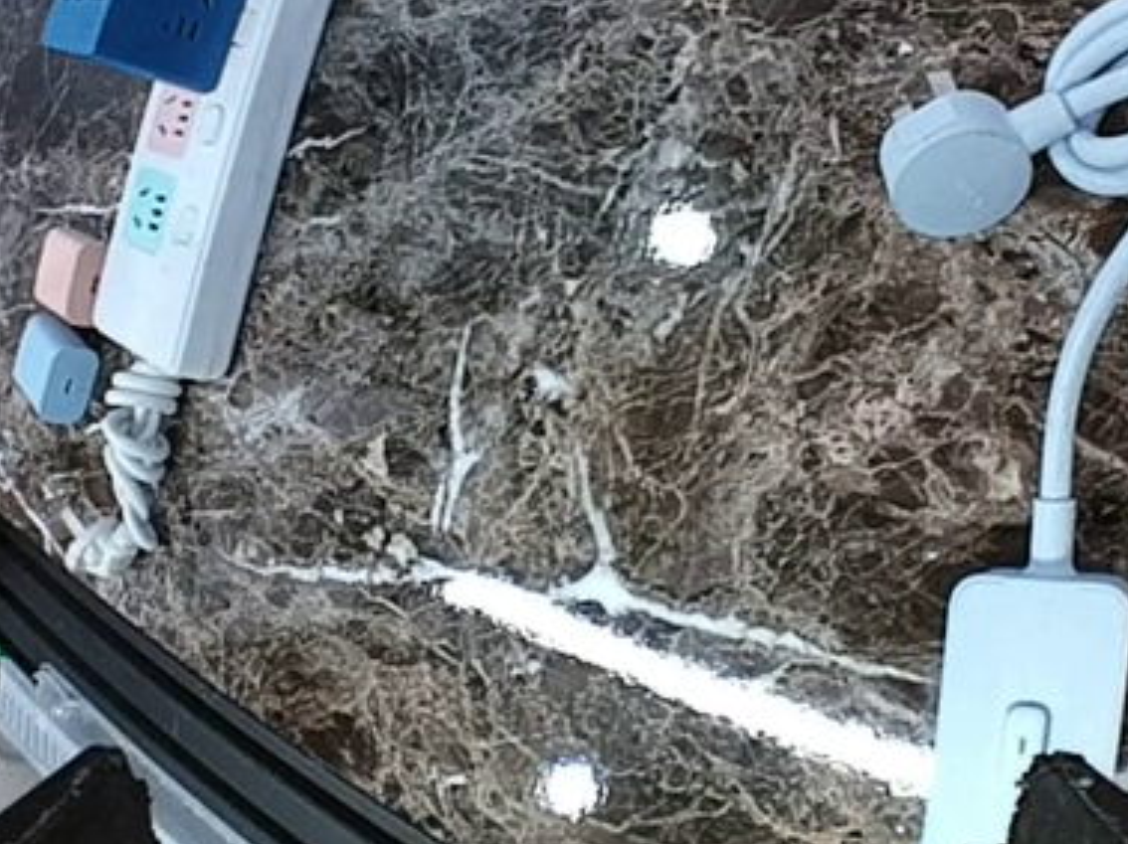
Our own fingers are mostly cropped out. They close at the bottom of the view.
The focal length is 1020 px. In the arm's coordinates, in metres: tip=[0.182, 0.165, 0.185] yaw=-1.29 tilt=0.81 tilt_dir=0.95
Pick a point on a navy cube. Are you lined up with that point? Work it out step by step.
Navy cube: at (147, 4)
Spot straight below the gripper: (947, 614)
Error right in the image ≈ -0.268 m
Error up in the image ≈ 0.207 m
Image right, in the arm's axes = (cos(yaw), sin(yaw)) = (cos(-1.29), sin(-1.29)) = (0.277, -0.961)
Image up, in the arm's axes = (-sin(yaw), cos(yaw)) = (0.961, 0.277)
Move = error right * image right + error up * image up = -0.268 * (0.277, -0.961) + 0.207 * (0.961, 0.277) = (0.125, 0.315) m
Goal = tip + move = (0.182, 0.165) + (0.125, 0.315) = (0.307, 0.480) m
Distance to move = sqrt(0.125^2 + 0.315^2) = 0.339 m
Lined up (within 0.02 m)? 0.339 >= 0.02, so no
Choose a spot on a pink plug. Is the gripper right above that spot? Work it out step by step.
Pink plug: at (76, 257)
Spot straight below the gripper: (947, 614)
Error right in the image ≈ -0.395 m
Error up in the image ≈ 0.132 m
Image right, in the arm's axes = (cos(yaw), sin(yaw)) = (cos(-1.29), sin(-1.29)) = (0.277, -0.961)
Image up, in the arm's axes = (-sin(yaw), cos(yaw)) = (0.961, 0.277)
Move = error right * image right + error up * image up = -0.395 * (0.277, -0.961) + 0.132 * (0.961, 0.277) = (0.017, 0.416) m
Goal = tip + move = (0.182, 0.165) + (0.017, 0.416) = (0.199, 0.581) m
Distance to move = sqrt(0.017^2 + 0.416^2) = 0.416 m
Lined up (within 0.02 m)? 0.416 >= 0.02, so no
